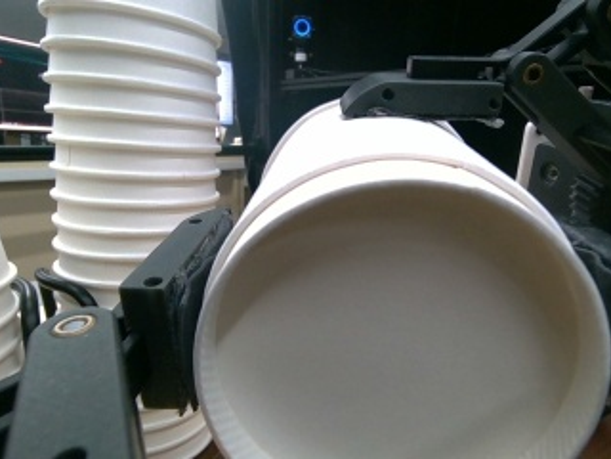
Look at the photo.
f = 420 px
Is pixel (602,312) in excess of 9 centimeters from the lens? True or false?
false
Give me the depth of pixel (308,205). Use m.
0.068 meters
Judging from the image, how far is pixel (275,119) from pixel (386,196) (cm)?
150.2 centimeters
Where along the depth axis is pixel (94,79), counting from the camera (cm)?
19.5 centimeters
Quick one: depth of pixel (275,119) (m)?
1.515 meters
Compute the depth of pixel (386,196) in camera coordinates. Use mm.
70 millimeters
